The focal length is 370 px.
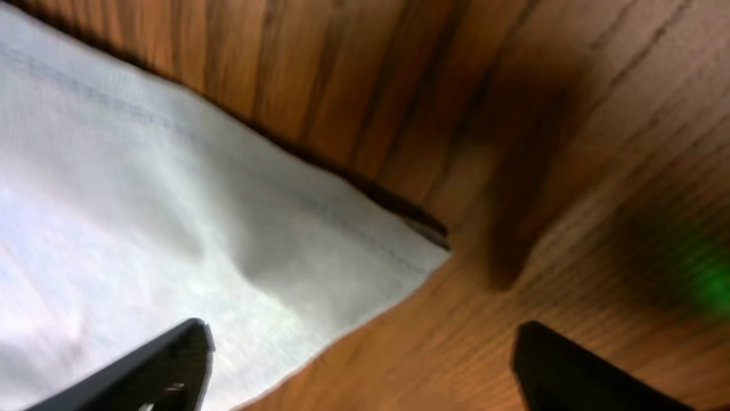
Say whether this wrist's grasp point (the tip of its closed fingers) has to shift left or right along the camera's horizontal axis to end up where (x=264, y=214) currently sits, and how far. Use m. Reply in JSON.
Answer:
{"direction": "left", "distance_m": 0.026}

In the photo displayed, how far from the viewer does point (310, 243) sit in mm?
105

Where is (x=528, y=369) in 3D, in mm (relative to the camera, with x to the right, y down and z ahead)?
(40, 39, 87)

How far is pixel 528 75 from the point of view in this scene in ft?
0.218

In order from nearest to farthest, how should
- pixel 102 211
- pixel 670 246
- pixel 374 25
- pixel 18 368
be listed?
1. pixel 374 25
2. pixel 670 246
3. pixel 102 211
4. pixel 18 368

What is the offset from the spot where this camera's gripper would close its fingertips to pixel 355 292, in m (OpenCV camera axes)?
(-0.002, -0.007, 0.021)

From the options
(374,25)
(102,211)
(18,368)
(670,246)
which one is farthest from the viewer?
(18,368)

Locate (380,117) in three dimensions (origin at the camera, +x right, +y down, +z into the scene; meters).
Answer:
(0.004, -0.018, 0.077)

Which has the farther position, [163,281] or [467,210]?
[163,281]

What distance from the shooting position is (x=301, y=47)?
0.070 m

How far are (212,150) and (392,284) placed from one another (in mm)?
62

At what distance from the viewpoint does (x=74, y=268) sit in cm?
13.4

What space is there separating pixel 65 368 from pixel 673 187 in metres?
0.265

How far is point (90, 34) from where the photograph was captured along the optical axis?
0.247ft

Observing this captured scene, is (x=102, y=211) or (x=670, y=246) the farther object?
(x=102, y=211)

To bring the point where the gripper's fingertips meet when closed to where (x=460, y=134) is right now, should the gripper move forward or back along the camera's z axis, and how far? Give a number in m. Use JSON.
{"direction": "back", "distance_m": 0.019}

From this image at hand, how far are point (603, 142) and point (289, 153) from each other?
66 mm

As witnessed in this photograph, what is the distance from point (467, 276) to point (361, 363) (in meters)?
0.069

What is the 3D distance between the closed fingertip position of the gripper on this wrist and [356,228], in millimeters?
28

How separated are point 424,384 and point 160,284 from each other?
0.109 meters

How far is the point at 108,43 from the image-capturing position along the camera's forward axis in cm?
7.6

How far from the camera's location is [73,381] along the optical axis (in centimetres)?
20.0

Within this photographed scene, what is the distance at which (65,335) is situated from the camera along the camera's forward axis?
0.172 m

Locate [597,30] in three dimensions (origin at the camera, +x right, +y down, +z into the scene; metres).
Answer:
(0.038, -0.028, 0.060)

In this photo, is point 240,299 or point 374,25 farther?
point 240,299

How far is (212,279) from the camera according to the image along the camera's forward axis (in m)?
0.123

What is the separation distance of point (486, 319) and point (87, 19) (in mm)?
126
